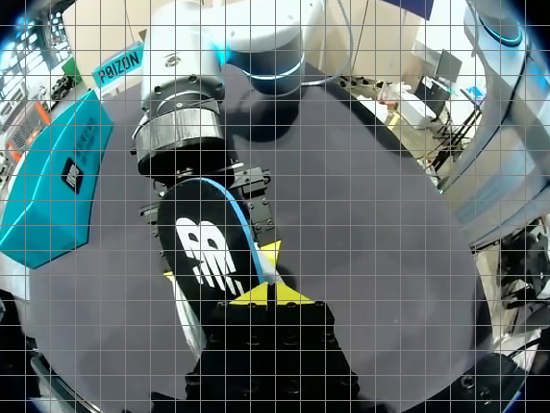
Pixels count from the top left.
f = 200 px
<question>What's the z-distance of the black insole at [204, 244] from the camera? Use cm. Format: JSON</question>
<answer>{"answer_cm": 11.0}</answer>
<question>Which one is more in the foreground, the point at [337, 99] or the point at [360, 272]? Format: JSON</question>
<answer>{"answer": "point at [360, 272]"}</answer>
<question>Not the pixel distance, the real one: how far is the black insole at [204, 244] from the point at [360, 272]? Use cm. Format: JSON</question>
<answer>{"answer_cm": 19.6}</answer>
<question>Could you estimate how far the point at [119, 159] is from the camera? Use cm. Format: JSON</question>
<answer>{"answer_cm": 31.6}</answer>
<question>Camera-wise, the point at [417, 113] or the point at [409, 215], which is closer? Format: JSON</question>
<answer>{"answer": "point at [409, 215]"}</answer>
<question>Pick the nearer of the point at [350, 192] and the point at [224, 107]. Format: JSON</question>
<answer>{"answer": "point at [350, 192]"}</answer>
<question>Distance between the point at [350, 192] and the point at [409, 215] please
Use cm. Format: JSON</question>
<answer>{"answer_cm": 10.9}</answer>
